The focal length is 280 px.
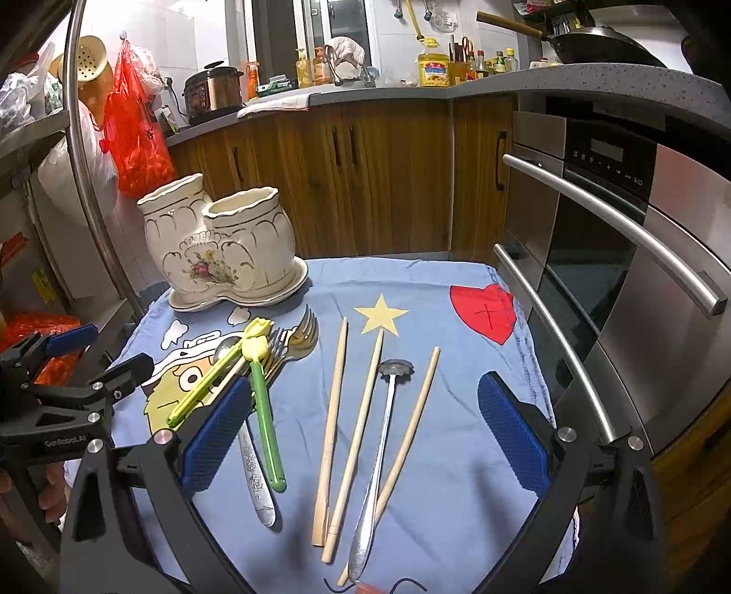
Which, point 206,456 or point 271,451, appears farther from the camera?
point 271,451

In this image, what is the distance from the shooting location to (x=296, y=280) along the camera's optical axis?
30.5cm

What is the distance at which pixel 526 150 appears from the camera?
0.440m

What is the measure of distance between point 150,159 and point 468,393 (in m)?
1.122

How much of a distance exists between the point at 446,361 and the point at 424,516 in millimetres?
126

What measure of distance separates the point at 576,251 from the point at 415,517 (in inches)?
17.11

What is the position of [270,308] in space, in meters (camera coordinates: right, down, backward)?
(-0.101, 0.009, -0.299)

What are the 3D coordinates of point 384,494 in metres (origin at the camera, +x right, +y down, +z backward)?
(0.013, 0.116, -0.138)

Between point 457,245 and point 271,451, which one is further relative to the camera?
point 457,245

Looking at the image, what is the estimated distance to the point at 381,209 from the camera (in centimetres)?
109.4

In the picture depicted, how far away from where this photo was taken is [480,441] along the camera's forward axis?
0.159 meters

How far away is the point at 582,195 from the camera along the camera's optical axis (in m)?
0.262

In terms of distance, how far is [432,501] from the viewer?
0.434ft

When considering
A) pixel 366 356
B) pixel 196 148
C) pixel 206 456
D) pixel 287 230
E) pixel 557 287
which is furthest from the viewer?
pixel 196 148

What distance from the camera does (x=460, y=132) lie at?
808 millimetres

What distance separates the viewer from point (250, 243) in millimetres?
243

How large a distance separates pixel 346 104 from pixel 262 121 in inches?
12.80
